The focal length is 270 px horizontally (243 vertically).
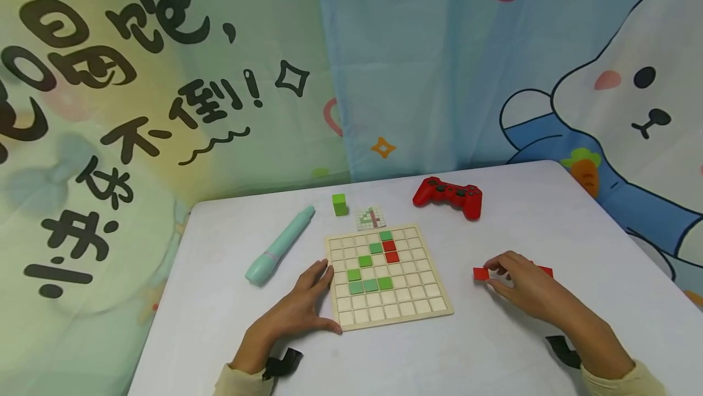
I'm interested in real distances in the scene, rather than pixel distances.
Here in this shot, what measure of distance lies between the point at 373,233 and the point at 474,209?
23.8 centimetres

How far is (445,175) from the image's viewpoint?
26.96 inches

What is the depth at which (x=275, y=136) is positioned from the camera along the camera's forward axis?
25.13 inches

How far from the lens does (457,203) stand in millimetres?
634

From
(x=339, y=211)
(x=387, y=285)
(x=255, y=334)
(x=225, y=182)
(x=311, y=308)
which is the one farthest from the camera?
(x=225, y=182)

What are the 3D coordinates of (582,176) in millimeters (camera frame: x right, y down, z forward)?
(596, -60, 671)

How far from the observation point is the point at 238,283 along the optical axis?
22.57 inches

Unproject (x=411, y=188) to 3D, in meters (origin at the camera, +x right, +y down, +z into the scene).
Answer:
(0.188, -0.031, 0.731)

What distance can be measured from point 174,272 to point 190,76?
45.7 cm

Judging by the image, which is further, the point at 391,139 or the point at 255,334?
the point at 391,139

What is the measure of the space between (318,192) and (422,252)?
321 mm

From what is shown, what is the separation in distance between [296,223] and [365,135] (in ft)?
0.930

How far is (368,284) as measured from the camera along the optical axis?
1.782 feet

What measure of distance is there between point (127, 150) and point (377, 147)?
1.741ft

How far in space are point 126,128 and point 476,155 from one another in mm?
819

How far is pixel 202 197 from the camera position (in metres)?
0.719

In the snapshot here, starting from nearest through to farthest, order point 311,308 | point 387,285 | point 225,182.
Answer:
point 311,308 < point 387,285 < point 225,182

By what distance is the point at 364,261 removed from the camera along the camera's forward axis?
58.1 centimetres

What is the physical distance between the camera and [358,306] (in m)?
0.521

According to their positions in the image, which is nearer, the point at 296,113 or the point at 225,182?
the point at 296,113

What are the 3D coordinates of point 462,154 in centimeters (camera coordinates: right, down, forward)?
(33.5, -13.5, 75.5)

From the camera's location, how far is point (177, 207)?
0.663m
